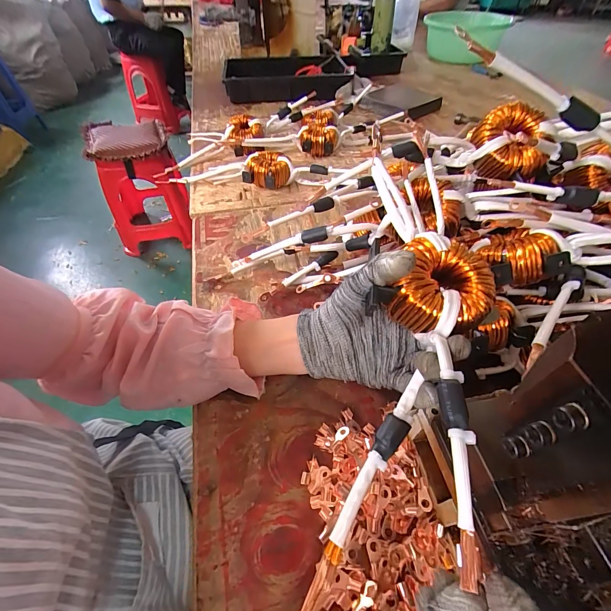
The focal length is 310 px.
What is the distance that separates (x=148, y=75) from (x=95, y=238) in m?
1.317

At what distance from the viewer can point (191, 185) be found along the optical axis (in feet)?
1.959

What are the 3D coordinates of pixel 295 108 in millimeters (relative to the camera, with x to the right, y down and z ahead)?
(-22, -455, 719)

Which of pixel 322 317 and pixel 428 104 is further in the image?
pixel 428 104

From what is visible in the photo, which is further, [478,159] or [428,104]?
[428,104]

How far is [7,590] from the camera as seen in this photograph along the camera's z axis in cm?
15.1

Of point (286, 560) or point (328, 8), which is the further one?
point (328, 8)

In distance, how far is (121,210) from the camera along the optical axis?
4.401 feet

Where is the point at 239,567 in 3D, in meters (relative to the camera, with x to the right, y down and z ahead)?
(-0.051, 0.204, 0.242)

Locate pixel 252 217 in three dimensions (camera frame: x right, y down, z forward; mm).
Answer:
(-92, -150, 536)

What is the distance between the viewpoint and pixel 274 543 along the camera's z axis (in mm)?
253

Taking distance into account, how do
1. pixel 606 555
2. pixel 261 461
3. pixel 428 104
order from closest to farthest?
pixel 606 555
pixel 261 461
pixel 428 104

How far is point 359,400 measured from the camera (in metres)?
0.334

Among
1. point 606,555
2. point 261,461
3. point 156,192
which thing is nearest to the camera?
point 606,555

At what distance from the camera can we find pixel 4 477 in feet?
0.562

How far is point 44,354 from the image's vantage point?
0.242 metres

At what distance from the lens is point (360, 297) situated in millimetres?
249

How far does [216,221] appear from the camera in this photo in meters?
0.530

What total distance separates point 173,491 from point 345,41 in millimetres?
1279

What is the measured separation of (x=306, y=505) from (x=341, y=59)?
123.5cm

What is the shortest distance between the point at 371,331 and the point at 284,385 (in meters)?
0.128

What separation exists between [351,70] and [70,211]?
5.546ft

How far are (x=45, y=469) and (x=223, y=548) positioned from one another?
0.143 metres
